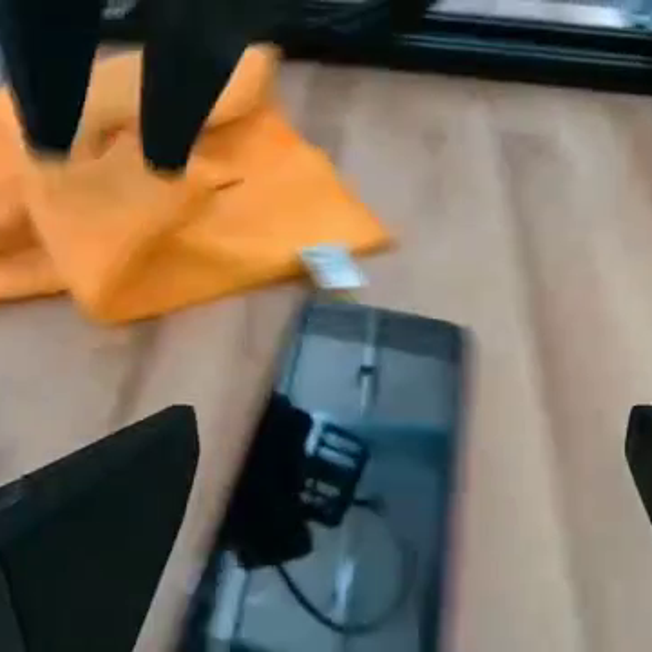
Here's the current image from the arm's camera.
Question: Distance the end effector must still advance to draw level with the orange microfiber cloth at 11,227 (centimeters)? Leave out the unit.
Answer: 13.9

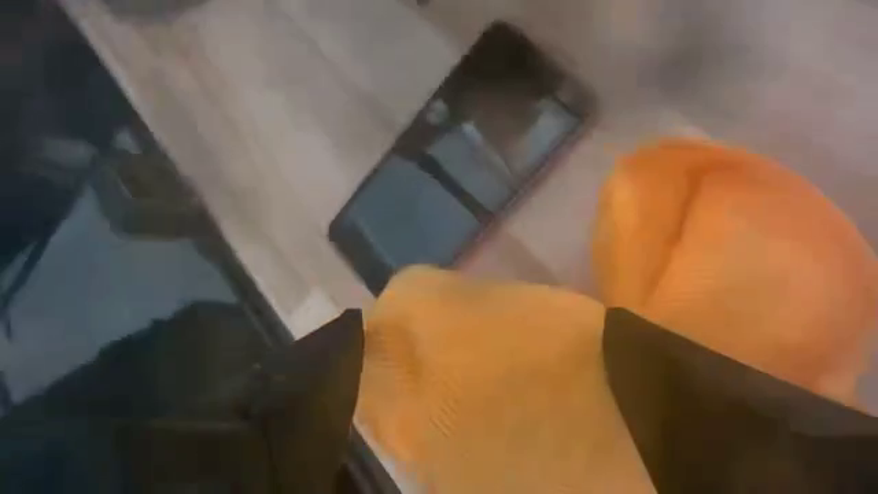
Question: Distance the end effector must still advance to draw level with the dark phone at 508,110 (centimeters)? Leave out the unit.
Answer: 14.3

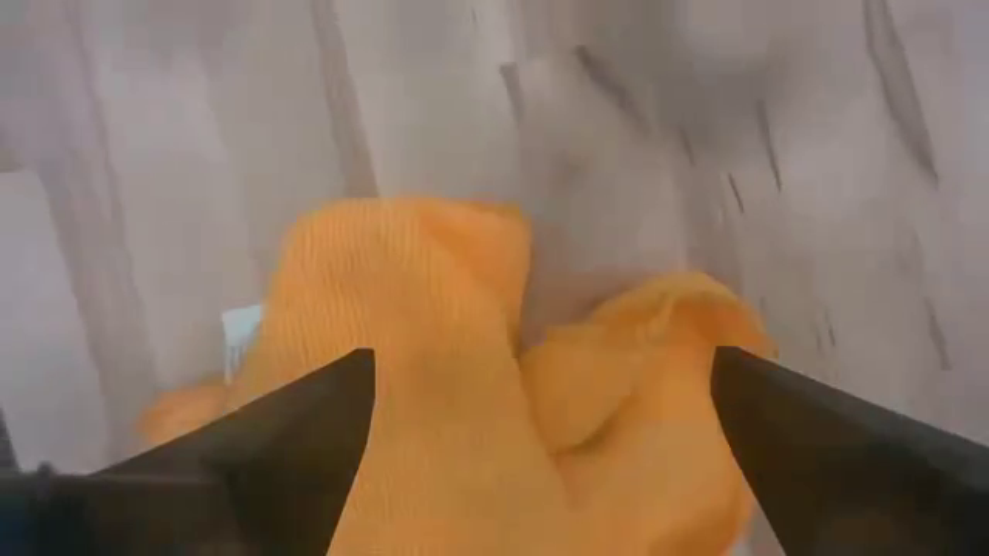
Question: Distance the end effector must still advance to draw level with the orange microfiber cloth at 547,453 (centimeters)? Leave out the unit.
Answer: 2.6

